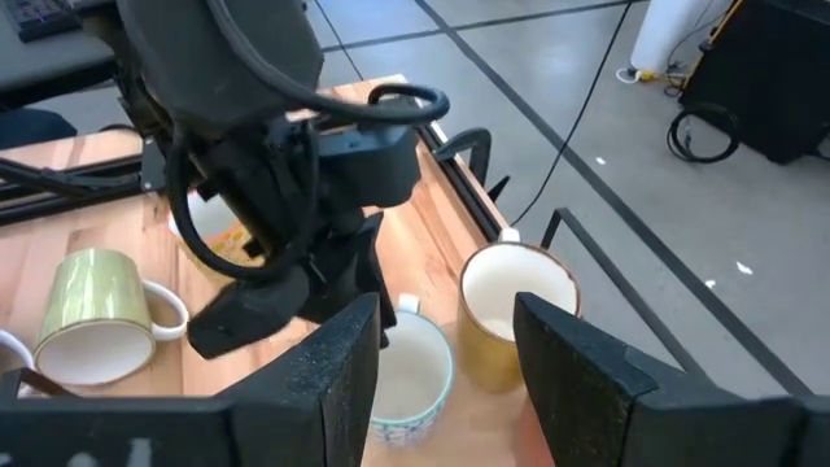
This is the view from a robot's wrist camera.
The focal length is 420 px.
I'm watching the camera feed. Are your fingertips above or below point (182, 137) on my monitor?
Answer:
Below
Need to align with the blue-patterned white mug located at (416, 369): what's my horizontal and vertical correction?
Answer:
Left by 0.7cm, then down by 13.9cm
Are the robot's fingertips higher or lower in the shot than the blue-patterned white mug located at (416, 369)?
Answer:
Higher
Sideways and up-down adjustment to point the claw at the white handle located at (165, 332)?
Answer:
Left by 27.6cm, then down by 20.1cm
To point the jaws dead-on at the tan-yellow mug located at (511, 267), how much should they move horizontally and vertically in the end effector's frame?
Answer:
Right by 7.1cm, then down by 9.0cm
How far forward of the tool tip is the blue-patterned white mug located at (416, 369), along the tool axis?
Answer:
15.2cm
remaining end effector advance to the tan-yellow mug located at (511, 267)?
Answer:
21.7cm
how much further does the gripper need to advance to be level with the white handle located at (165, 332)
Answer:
29.0cm
